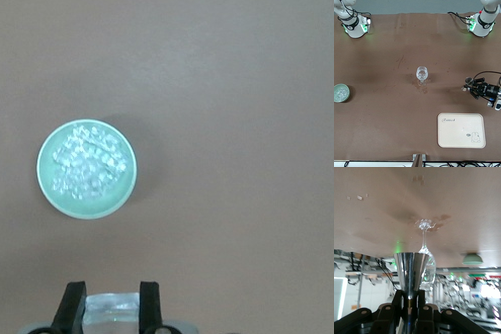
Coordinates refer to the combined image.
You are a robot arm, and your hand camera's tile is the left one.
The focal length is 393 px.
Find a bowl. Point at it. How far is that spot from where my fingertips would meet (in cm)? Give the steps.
Where the fingertips would meet: pixel (111, 302), depth: about 16.4 cm
Bowl: pixel (86, 168), depth: about 55.3 cm
Ahead = object depth - fingertip depth = 55.3 - 16.4 = 38.9 cm
Right of the fingertips: about -6.2 cm
Down from the fingertips: about -4.8 cm
Total distance = sqrt(ahead^2 + right^2 + down^2) = sqrt(38.9^2 + (-6.2)^2 + (-4.8)^2) = 39.7 cm
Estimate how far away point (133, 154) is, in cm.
52.7
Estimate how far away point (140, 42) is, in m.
0.560
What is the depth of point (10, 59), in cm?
55.8
